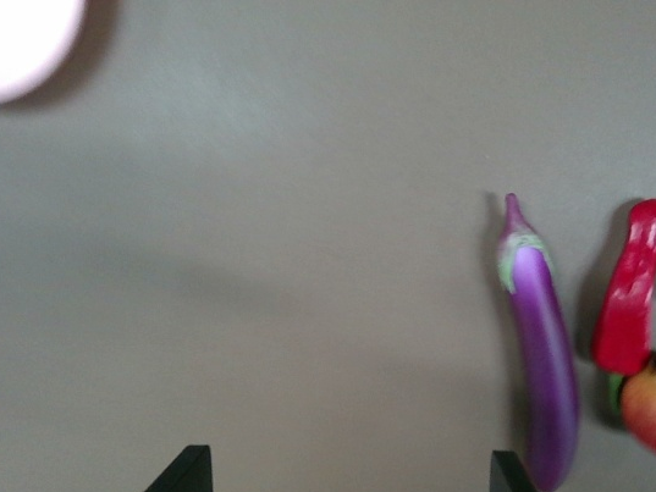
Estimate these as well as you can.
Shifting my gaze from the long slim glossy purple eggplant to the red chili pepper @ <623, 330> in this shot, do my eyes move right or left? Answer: right
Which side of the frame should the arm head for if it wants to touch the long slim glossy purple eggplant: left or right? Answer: right
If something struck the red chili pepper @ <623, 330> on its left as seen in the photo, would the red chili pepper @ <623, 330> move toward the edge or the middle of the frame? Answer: the edge
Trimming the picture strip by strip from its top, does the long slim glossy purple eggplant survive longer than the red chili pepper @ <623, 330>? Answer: no
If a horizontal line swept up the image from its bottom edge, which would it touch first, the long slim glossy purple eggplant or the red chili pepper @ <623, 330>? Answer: the red chili pepper
